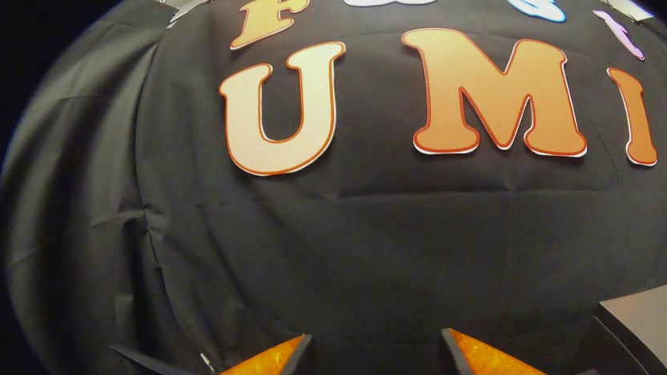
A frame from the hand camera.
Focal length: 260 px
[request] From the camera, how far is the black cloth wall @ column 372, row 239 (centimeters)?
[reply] Roughly 49.3 centimeters.
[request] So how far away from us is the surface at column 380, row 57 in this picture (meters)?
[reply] Roughly 0.478 meters.
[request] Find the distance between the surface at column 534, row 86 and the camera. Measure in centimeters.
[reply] Roughly 37.8 centimeters.
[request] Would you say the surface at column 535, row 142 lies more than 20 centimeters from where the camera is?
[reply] Yes.
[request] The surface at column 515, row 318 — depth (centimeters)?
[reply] Roughly 39.0 centimeters.
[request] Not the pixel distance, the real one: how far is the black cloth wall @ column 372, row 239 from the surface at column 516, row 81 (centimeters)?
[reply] Roughly 49.1 centimeters.
